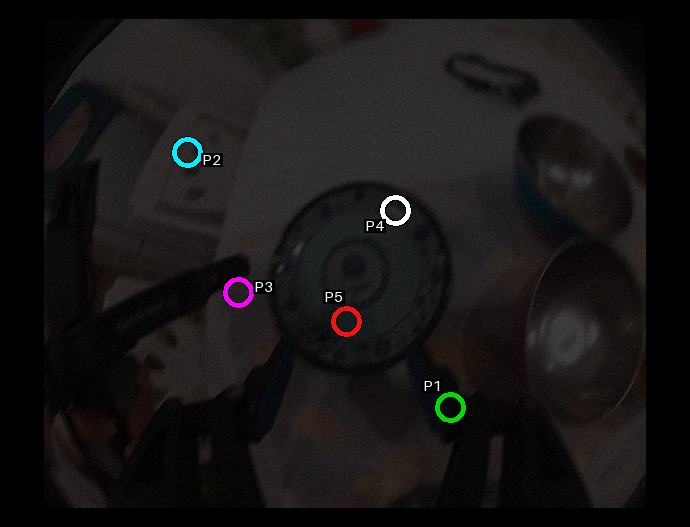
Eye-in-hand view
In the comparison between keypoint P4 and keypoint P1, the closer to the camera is keypoint P1.
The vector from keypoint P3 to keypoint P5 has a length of 158 mm.
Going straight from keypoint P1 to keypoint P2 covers 608 mm.
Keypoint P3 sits 278 mm from the camera.
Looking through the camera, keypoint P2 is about 372 mm away.
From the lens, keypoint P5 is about 208 mm away.
